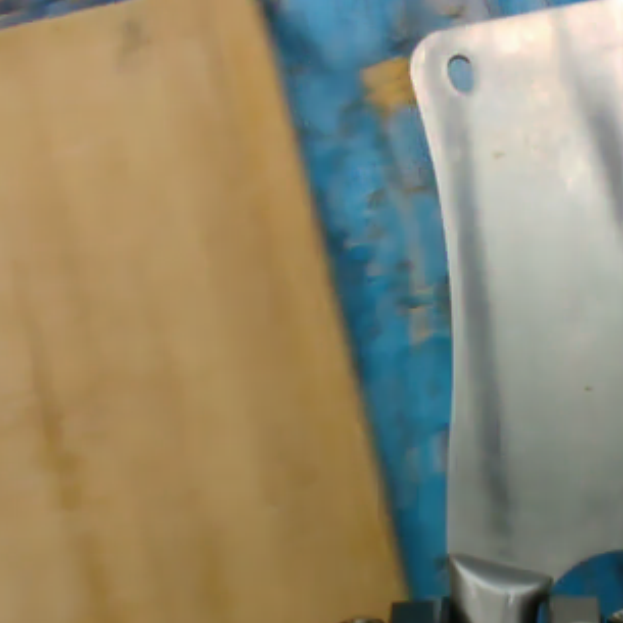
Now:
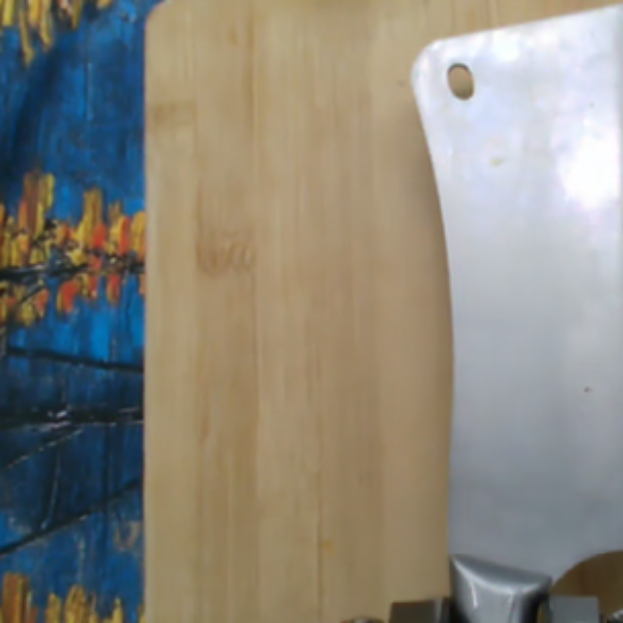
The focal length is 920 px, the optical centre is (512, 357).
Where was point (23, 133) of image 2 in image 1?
out of view
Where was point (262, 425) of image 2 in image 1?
out of view
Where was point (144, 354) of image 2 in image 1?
out of view
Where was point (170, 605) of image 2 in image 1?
out of view
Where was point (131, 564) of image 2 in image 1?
out of view
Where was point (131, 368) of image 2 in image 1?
out of view
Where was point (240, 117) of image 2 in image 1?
out of view
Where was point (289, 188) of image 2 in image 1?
out of view
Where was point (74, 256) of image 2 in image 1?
out of view
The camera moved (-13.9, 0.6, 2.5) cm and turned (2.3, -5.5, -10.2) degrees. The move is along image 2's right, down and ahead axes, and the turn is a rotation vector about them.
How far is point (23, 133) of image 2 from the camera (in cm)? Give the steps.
In image 1: out of view, so can't triangulate
Depth ≈ 32.4 cm
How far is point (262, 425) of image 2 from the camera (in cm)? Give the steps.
In image 1: out of view, so can't triangulate
Depth ≈ 29.6 cm
